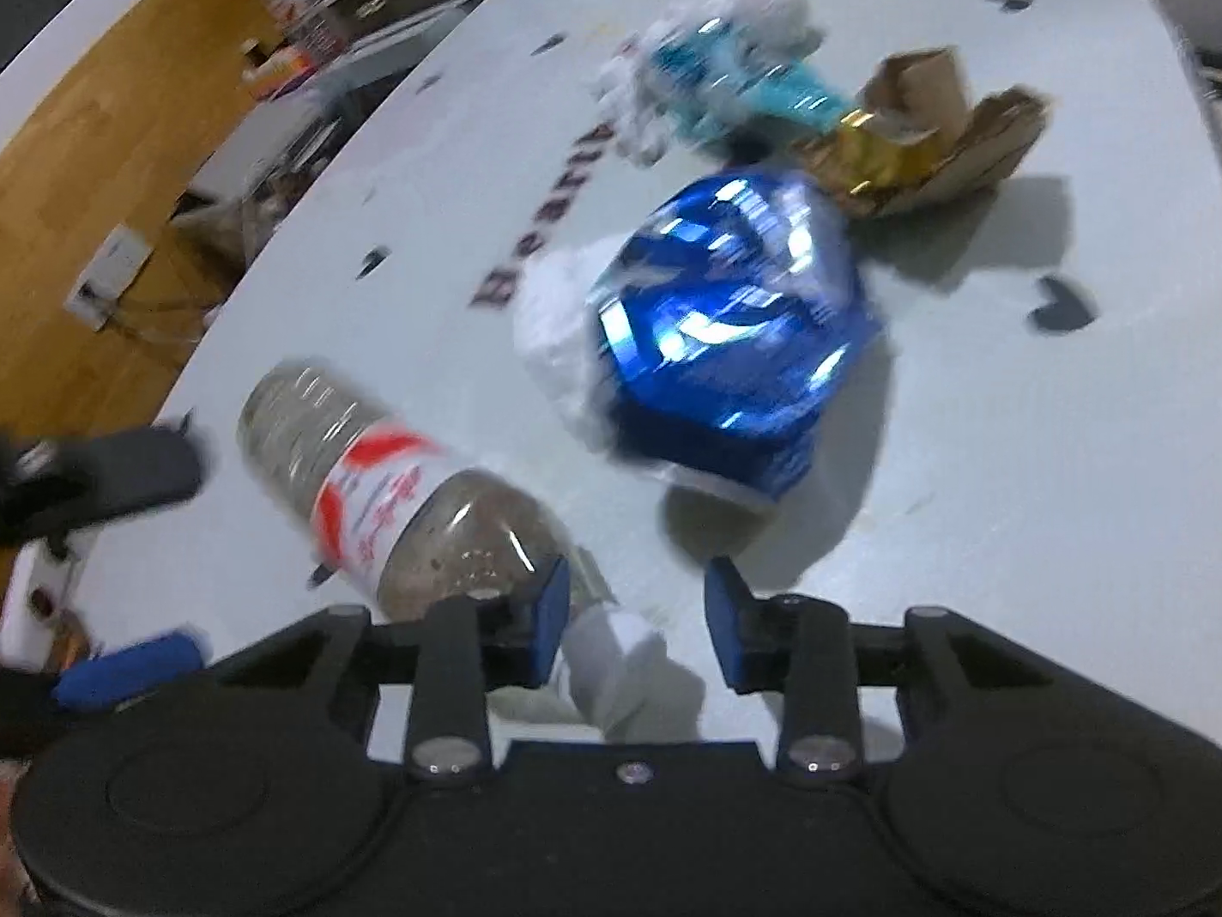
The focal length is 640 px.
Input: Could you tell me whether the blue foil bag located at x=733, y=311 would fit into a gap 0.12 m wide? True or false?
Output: true
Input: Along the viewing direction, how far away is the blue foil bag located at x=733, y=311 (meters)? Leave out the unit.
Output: 0.174
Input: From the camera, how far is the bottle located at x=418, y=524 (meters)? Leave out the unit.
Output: 0.169
